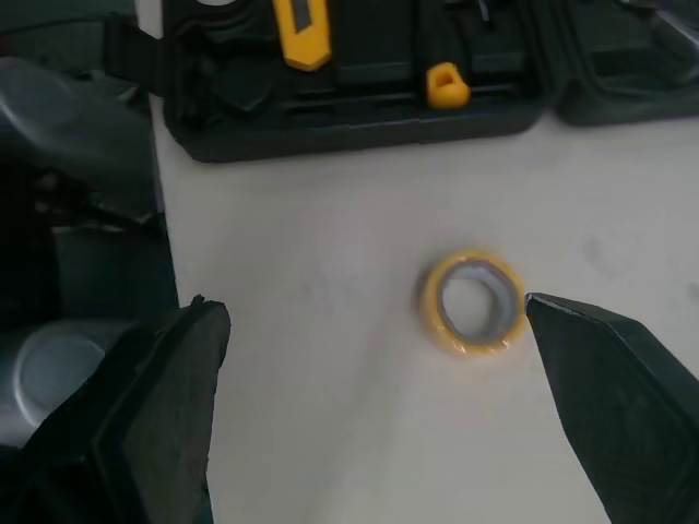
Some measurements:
(1) How far does the surface at column 390, row 296 lie from the point of view of this shot?
Solution: 0.212 m
(2) Could you check if the surface at column 309, row 297 is closer to the camera than 0.1 m? True or false?
Solution: false
(3) From this vantage point, how far off is the surface at column 398, row 472?
Solution: 0.191 m
(4) Find the distance between the surface at column 280, row 52 and the camera.
Solution: 0.222 m
(5) how far apart the surface at column 309, row 297 and the surface at column 60, row 144
Solution: 0.304 m
(6) From where this photo was taken, how far away is the surface at column 60, row 144?
Solution: 0.367 m
(7) For this image, determine the depth of the surface at column 513, row 344.
Solution: 0.207 m
